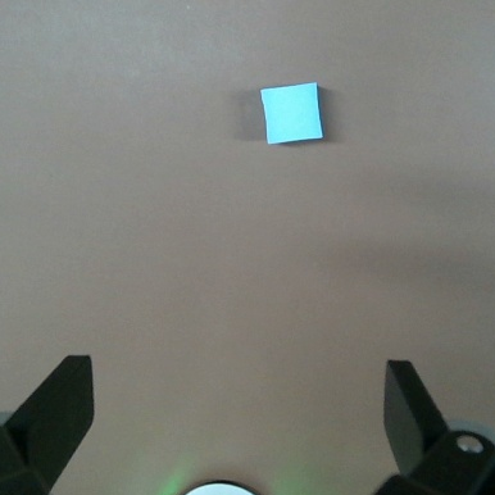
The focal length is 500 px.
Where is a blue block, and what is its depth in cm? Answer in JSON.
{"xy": [291, 113], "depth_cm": 54.6}
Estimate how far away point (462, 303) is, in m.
0.632
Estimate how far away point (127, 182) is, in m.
0.628
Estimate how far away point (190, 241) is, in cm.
63.8
